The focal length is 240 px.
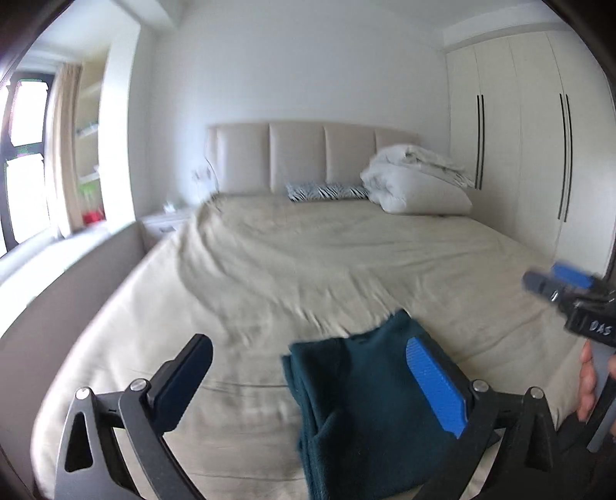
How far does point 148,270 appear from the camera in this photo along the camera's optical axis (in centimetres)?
58.4

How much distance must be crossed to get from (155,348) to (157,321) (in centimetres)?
8.2

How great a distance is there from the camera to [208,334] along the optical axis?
0.370 meters

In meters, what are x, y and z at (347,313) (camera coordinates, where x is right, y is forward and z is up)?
(0.079, 0.439, -0.098)

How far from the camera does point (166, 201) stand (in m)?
2.106

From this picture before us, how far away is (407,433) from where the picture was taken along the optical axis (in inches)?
7.76

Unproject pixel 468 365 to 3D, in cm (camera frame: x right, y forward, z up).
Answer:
(25.6, 28.0, -16.4)

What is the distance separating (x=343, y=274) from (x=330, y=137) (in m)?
1.504

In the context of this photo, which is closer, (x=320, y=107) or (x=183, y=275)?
(x=183, y=275)

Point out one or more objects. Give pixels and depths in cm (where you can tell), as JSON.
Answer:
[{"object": "zebra-patterned cushion", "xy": [327, 191], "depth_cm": 157.9}, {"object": "dark teal garment", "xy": [365, 415], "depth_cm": 22.6}, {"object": "bed", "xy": [269, 269], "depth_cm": 61.2}, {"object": "wardrobe", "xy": [519, 146]}, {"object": "padded headboard", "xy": [308, 157], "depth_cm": 174.5}, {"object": "pillow", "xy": [415, 184], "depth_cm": 111.5}]

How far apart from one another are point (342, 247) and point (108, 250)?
1661 mm

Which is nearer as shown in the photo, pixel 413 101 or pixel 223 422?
pixel 223 422

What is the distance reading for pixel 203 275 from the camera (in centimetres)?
57.2

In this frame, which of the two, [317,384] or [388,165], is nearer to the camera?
[317,384]

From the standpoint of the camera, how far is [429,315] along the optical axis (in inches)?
16.22

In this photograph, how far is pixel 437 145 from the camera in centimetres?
192.6

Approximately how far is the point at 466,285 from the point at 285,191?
157.9cm

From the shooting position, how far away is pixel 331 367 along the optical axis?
0.295m
